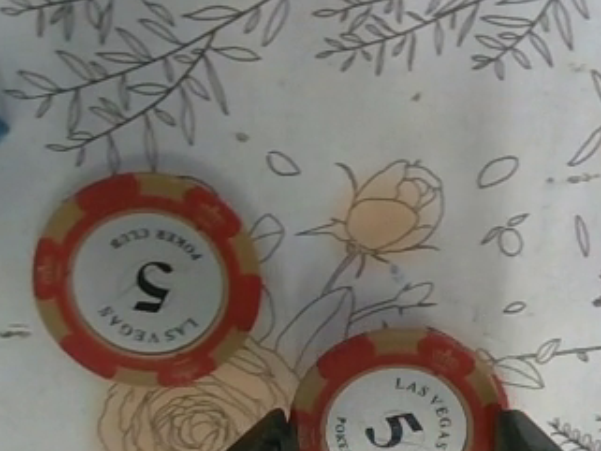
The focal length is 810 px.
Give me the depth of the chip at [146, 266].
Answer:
14.4 centimetres
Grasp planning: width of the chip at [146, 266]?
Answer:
4.0 centimetres
